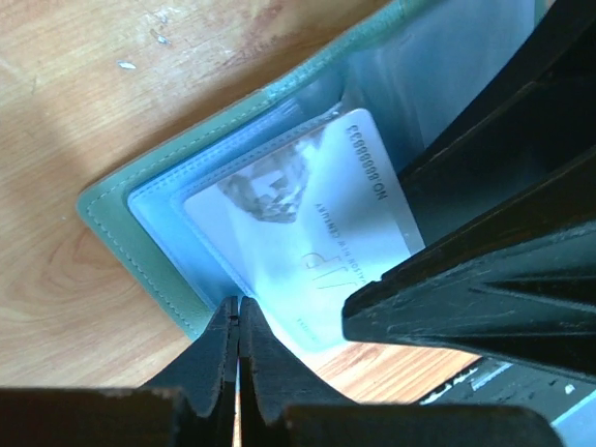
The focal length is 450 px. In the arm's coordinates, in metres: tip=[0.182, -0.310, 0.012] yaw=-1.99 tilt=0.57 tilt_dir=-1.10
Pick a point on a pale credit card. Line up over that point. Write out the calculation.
Pale credit card: pixel (305, 222)
Where the gripper would land: (230, 295)
Error right in the picture ≈ 0.017 m
Error up in the picture ≈ 0.031 m
Picture right, in the arm's axes = (cos(yaw), sin(yaw)) = (cos(-1.99), sin(-1.99)) = (-0.407, -0.913)
Picture up, in the arm's axes = (-sin(yaw), cos(yaw)) = (0.913, -0.407)
Move = error right * picture right + error up * picture up = 0.017 * (-0.407, -0.913) + 0.031 * (0.913, -0.407) = (0.021, -0.028) m
New position = tip + move = (0.182, -0.310) + (0.021, -0.028) = (0.203, -0.338) m
Distance to move = sqrt(0.021^2 + (-0.028)^2) = 0.035 m
Lined up already (within 0.02 m)? 0.035 >= 0.02, so no
